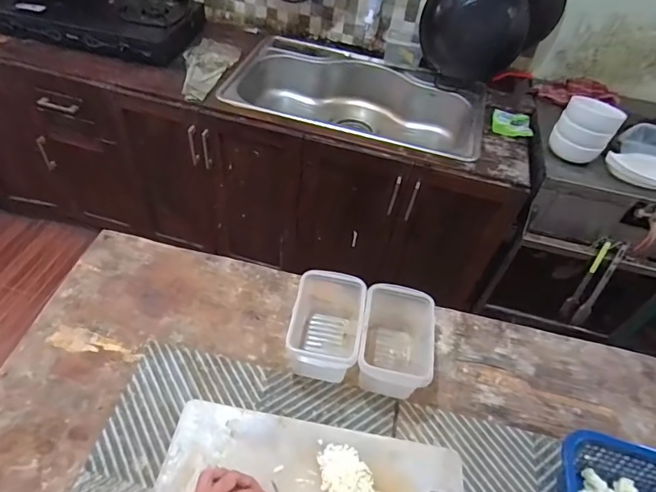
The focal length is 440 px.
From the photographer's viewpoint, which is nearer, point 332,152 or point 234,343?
point 234,343

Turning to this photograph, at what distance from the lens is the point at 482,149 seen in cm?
133.3

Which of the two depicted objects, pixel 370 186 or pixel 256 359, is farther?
pixel 370 186

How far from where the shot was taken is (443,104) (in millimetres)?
1589

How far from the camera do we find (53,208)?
74.45 inches

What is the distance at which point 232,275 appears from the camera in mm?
809

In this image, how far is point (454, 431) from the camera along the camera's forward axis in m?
0.659

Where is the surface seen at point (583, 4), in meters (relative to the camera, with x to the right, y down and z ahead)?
(0.797, -0.755, 1.410)

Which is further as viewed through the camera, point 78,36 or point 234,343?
point 78,36

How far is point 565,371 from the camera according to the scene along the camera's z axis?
749mm

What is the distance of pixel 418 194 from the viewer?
1.314 metres

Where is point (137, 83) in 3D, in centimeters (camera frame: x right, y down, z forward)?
(-64.9, -55.1, 148.4)

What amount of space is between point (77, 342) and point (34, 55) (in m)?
1.299

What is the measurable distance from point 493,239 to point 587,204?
270 mm

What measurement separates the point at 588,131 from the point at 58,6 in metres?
1.731

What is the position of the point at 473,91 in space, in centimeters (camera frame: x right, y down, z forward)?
(49.9, -52.9, 153.5)

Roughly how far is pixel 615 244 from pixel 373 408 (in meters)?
0.963

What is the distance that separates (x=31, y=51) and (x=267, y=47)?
0.812m

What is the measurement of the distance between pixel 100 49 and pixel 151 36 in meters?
0.171

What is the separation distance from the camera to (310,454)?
1.993ft

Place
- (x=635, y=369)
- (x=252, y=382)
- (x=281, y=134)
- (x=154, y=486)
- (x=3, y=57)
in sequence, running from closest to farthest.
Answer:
(x=154, y=486) < (x=252, y=382) < (x=635, y=369) < (x=281, y=134) < (x=3, y=57)

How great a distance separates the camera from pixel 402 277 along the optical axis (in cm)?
153.5

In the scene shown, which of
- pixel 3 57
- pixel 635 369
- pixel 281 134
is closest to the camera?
pixel 635 369
